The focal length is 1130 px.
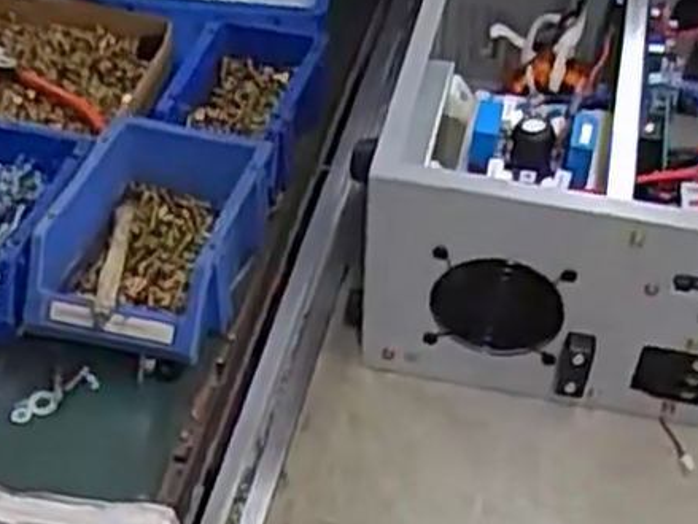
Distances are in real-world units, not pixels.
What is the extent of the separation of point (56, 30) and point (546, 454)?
1.796 feet

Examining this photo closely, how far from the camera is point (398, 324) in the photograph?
772mm

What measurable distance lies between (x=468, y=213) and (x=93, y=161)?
310 mm

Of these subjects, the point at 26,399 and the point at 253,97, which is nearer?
the point at 26,399

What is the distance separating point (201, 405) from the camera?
75.5 centimetres

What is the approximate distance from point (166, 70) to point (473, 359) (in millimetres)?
368

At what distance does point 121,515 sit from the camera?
2.264 feet

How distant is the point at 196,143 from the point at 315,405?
216 mm

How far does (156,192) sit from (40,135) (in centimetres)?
9.4

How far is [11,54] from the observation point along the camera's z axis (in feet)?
3.16

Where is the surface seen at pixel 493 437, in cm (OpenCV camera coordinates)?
(10.1, 12.2, 77.0)

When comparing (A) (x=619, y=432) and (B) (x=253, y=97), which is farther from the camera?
(B) (x=253, y=97)

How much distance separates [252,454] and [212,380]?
0.06 m

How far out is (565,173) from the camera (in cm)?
74.2

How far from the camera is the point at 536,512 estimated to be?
0.73 meters

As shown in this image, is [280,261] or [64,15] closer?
[280,261]

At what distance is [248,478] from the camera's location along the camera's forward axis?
747mm

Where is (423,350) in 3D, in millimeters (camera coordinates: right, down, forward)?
(52, 62, 781)

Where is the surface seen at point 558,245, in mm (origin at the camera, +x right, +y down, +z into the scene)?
(129, -10, 688)

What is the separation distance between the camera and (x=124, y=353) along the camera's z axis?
2.538 ft

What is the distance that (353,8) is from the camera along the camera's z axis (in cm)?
122.2

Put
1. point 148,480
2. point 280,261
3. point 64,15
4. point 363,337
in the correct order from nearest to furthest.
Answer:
point 148,480
point 363,337
point 280,261
point 64,15

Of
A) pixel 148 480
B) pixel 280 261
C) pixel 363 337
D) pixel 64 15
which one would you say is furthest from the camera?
pixel 64 15
